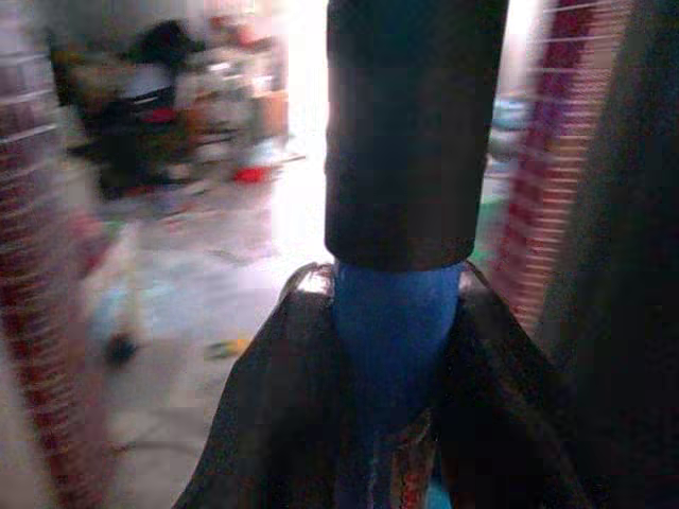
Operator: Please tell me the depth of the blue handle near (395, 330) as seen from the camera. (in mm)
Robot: ~65 mm
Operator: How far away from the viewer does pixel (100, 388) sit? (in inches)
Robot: ~34.5 in
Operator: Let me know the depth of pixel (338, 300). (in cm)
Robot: ~6.9 cm
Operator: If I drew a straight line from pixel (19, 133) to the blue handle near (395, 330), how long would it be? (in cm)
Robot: ~70.5 cm
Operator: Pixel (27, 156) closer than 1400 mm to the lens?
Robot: yes
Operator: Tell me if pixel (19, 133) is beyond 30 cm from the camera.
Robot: yes
